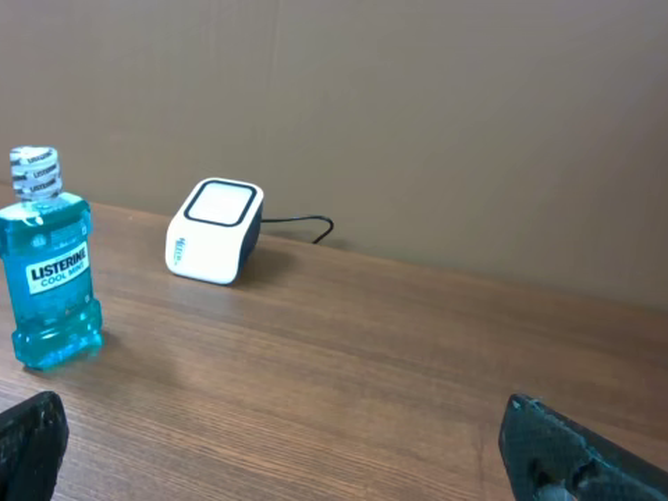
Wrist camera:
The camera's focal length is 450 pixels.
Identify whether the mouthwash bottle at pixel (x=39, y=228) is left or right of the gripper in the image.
Left
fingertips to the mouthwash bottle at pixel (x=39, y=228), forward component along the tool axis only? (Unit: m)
0.228 m
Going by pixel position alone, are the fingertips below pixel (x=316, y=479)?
No
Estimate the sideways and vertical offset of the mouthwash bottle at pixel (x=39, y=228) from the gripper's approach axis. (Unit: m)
Left: 0.178 m, down: 0.050 m
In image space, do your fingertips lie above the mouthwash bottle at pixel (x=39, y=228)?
No
